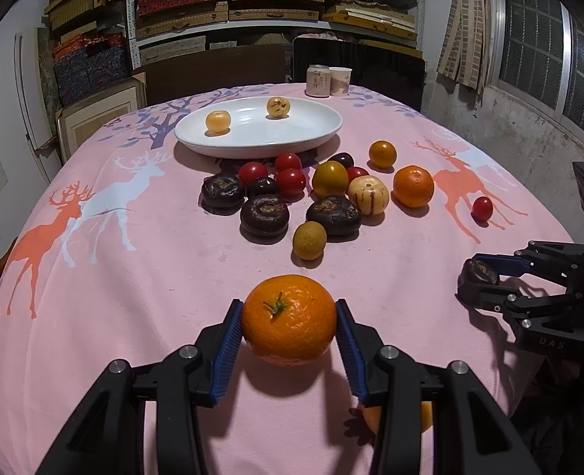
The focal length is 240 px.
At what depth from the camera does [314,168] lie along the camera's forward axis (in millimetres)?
288

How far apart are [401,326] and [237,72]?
58.53 inches

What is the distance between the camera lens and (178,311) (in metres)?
0.147

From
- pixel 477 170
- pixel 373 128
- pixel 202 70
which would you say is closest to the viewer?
pixel 477 170

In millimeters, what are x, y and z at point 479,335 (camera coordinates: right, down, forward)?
(143, 73, 134)

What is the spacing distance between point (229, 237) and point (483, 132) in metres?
1.715

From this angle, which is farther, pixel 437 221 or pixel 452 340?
pixel 437 221

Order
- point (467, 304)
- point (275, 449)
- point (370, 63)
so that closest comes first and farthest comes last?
point (275, 449), point (467, 304), point (370, 63)

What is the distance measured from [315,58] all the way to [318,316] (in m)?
1.500

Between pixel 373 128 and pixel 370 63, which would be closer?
pixel 373 128

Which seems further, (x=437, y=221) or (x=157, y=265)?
(x=437, y=221)

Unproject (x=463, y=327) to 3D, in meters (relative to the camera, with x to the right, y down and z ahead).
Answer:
(0.129, 0.066, 0.141)

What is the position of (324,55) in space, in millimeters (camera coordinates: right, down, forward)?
(193, -1066, 1133)

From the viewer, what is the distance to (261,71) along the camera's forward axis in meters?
1.193

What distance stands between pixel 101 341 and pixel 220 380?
0.127m

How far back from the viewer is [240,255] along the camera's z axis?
7.46 inches

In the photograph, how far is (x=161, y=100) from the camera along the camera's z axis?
3.597 ft

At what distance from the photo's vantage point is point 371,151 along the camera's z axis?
0.962 feet

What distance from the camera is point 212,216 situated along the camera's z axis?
0.222 m

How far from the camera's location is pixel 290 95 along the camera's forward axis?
572 mm

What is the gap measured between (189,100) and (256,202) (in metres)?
0.567

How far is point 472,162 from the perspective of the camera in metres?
0.356

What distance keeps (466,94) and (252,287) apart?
1826 mm
